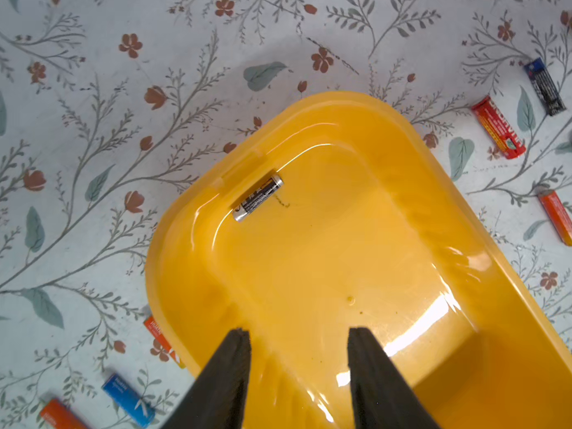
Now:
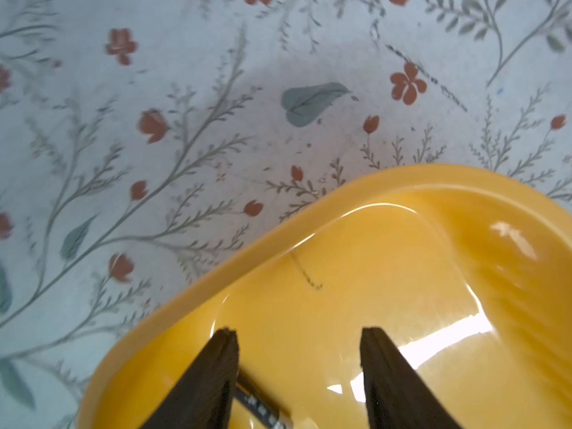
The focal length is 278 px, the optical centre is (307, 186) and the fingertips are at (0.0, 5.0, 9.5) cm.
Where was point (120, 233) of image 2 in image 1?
[133, 176]
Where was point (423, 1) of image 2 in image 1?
[326, 11]
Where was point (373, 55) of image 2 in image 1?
[299, 44]
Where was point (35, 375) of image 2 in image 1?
[63, 298]
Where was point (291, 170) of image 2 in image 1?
[254, 120]
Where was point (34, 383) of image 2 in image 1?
[63, 305]
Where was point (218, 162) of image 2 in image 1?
[203, 118]
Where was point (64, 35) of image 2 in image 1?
[88, 39]
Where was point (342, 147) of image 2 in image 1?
[285, 102]
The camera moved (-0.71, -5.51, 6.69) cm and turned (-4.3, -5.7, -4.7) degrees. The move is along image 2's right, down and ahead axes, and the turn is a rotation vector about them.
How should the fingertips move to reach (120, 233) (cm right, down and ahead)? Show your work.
Match in image 1: (133, 176)
Lens distortion: small
Corrected for the turn = (133, 176) rotated by (4.3, 5.7, 4.7) degrees = (170, 144)
Shift in y = 144 - 233 = -89 px
Pixels from centre = 144 - 186 = -42 px
Depth = (focal length × move down - pixels from centre × move ahead) / shift = (278 × (-5.51) - (-42) × 6.69) / (-89) = (-1531.78 - (-280.98)) / (-89) = -1250.8 / (-89) = 14.1 cm
Right of the camera ≈ -9.5 cm
Down from the camera ≈ 2.2 cm
Offset = (right, down, depth) - fingertips = (-9.5, 2.2, 14.1) - (0.0, 5.0, 9.5) = (-9.5, -2.8, 4.6) cm
Between the fingers? no
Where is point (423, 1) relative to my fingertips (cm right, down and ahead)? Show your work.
Match in image 1: (326, 11)
Lens distortion: small
Corrected for the turn = (326, 11) rotated by (4.3, 5.7, 4.7) degrees = (372, -19)
Shift in x = 372 - 423 = -51 px
Pixels from centre = 372 - 307 = 65 px
Depth = (focal length × move right - pixels from centre × move ahead) / shift = (278 × (-0.71) - 65 × 6.69) / (-51) = (-197.38 - 434.85) / (-51) = -632.23 / (-51) = 12.4 cm
Right of the camera ≈ 5.2 cm
Down from the camera ≈ -7.8 cm
Offset = (right, down, depth) - fingertips = (5.2, -7.8, 12.4) - (0.0, 5.0, 9.5) = (5.2, -12.8, 2.9) cm
Between the fingers? no
